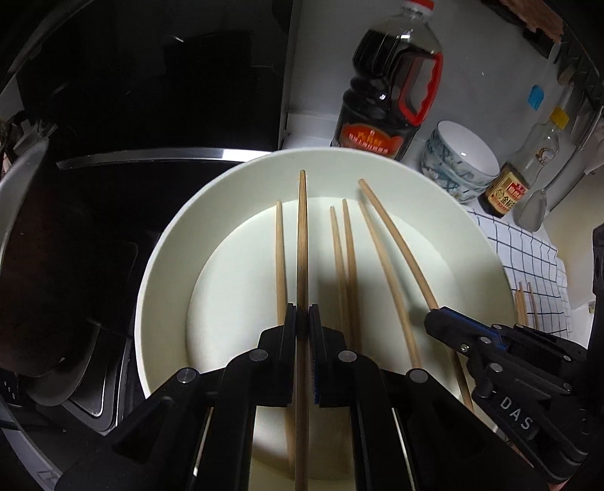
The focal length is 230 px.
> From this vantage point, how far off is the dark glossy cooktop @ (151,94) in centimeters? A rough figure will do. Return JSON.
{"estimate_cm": 20}
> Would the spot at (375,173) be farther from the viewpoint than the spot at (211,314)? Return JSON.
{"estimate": true}
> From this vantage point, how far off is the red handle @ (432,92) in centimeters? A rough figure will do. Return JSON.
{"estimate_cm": 17}
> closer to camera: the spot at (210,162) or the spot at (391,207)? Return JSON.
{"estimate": "spot at (391,207)"}
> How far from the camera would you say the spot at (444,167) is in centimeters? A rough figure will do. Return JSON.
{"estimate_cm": 25}
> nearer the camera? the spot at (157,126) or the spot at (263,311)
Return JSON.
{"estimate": "spot at (263,311)"}
